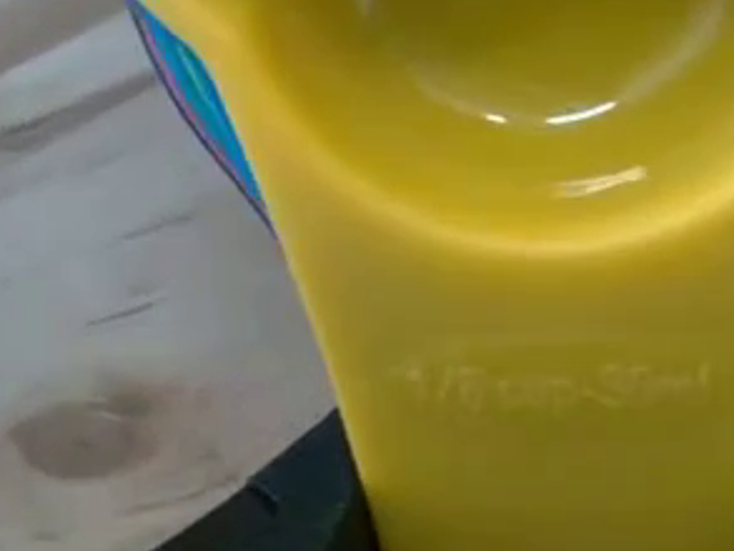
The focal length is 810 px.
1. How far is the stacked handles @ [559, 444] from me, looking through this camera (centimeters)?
Estimated at 6.9 cm.
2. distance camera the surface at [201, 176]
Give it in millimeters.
I'd say 145 mm.
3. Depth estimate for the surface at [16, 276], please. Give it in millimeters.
The depth is 158 mm.
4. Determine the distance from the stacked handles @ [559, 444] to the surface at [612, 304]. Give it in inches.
Close to 0.6 in.
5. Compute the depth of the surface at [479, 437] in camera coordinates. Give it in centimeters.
The depth is 7.0 cm.
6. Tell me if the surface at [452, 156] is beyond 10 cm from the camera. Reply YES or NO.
NO
